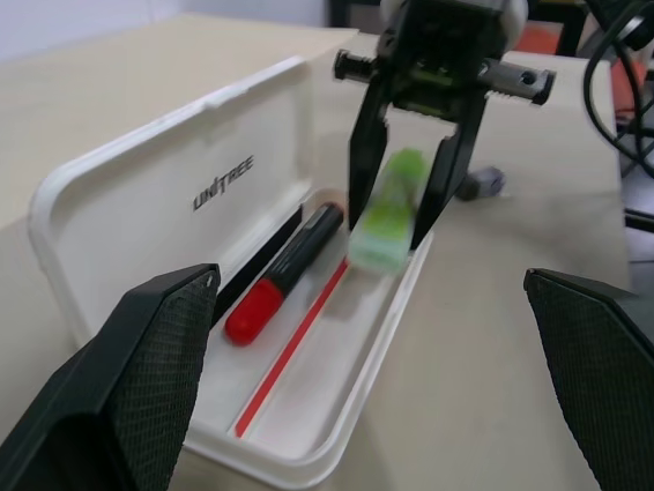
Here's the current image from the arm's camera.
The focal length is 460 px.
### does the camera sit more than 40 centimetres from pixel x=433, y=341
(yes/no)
no

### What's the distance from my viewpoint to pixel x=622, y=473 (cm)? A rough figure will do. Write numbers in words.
seven centimetres

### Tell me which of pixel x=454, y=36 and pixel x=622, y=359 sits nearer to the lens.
pixel x=622, y=359

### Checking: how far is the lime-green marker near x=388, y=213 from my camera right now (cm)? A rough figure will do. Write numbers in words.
twenty-three centimetres

